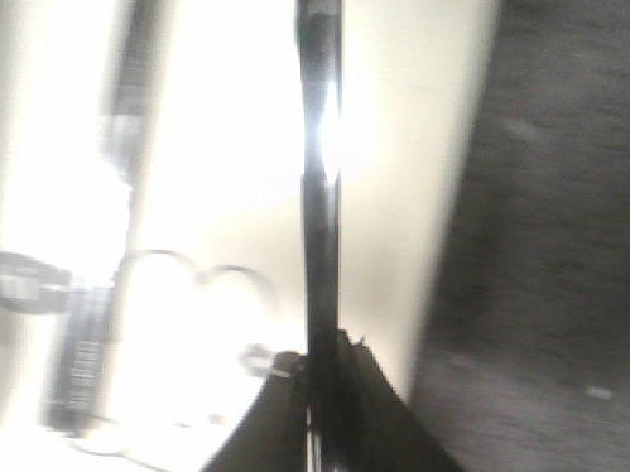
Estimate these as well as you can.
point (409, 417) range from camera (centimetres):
8.8
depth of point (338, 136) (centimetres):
17.0
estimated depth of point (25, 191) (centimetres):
18.0
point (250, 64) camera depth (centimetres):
16.9
